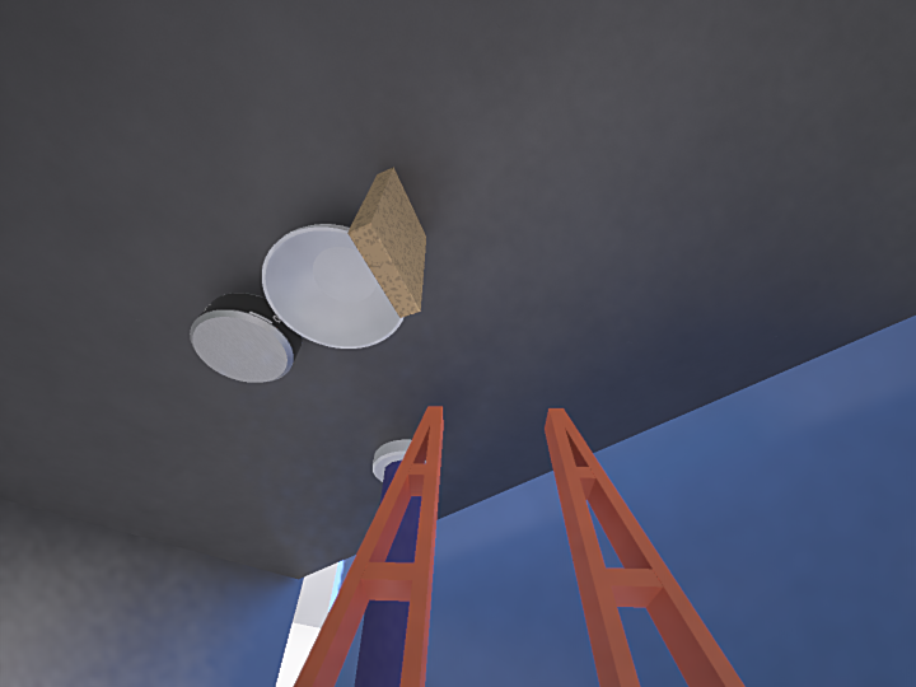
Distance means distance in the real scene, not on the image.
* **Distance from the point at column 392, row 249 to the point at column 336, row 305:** 14.9 centimeters
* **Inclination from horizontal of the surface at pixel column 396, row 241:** 90 deg
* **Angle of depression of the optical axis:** 50 deg
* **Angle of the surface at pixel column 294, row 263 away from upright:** 53 deg
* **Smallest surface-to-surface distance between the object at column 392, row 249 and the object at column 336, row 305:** 1.0 centimeters
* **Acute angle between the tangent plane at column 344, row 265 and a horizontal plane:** 0 deg
